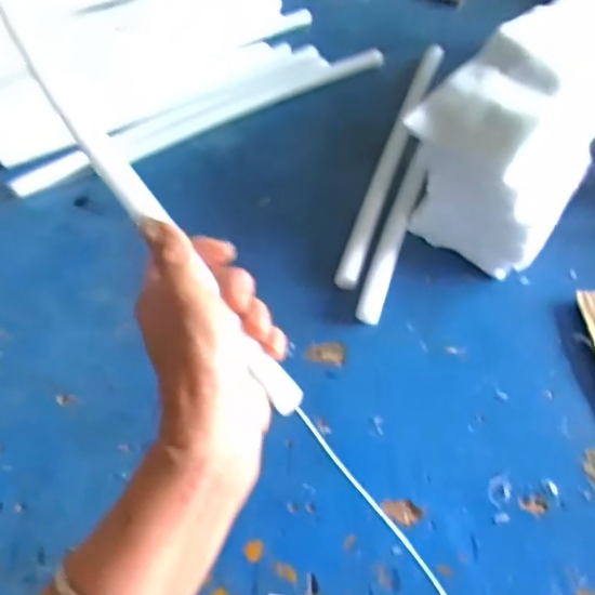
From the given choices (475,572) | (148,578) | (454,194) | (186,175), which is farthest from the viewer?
(186,175)

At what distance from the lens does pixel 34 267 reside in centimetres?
48.4

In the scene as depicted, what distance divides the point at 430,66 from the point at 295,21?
0.156 m

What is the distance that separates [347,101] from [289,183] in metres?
0.117

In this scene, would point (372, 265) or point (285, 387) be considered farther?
point (372, 265)

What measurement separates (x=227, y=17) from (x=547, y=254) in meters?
0.399

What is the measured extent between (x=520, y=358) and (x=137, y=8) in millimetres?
488

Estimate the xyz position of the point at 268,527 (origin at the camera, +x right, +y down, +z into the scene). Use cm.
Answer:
(-1.7, 13.9, 37.2)

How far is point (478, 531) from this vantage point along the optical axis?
37.4 cm

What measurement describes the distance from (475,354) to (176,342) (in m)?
0.263

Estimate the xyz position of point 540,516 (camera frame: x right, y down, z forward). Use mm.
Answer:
(151, 136, 381)

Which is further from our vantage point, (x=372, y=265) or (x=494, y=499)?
(x=372, y=265)

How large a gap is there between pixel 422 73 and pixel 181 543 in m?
0.531

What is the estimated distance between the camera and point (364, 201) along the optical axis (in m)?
0.527

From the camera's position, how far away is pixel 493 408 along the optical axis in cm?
42.8

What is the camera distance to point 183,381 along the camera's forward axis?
26.4 cm

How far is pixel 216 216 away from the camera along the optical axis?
0.516 metres

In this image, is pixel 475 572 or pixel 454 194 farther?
pixel 454 194

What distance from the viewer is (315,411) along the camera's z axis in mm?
421

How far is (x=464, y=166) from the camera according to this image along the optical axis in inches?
17.97

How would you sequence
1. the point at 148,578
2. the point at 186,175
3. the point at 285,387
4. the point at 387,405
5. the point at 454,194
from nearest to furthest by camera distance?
1. the point at 148,578
2. the point at 285,387
3. the point at 387,405
4. the point at 454,194
5. the point at 186,175

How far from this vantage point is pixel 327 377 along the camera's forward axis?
1.435ft

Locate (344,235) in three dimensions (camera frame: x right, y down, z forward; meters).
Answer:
(0.039, -0.052, 0.509)
